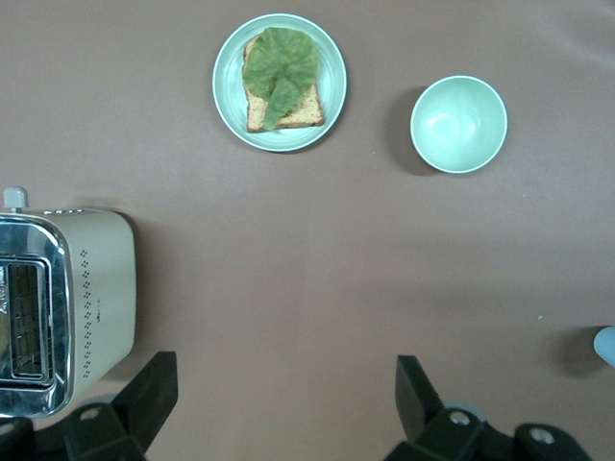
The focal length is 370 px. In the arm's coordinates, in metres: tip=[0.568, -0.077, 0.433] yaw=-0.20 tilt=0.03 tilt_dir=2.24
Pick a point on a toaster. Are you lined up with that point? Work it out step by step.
Toaster: at (58, 306)
Where the gripper would land: (311, 255)
Error right in the picture ≈ -0.294 m
Error up in the picture ≈ -0.036 m
Picture right, in the arm's axes = (cos(yaw), sin(yaw)) = (cos(-0.20), sin(-0.20)) = (0.980, -0.199)
Picture up, in the arm's axes = (-sin(yaw), cos(yaw)) = (0.199, 0.980)
Move = error right * picture right + error up * picture up = -0.294 * (0.980, -0.199) + (-0.036) * (0.199, 0.980) = (-0.295, 0.023) m
Goal = tip + move = (0.568, -0.077) + (-0.295, 0.023) = (0.273, -0.054) m
Distance to move = sqrt((-0.295)^2 + 0.023^2) = 0.296 m
Lined up (within 0.02 m)? 0.296 >= 0.02, so no
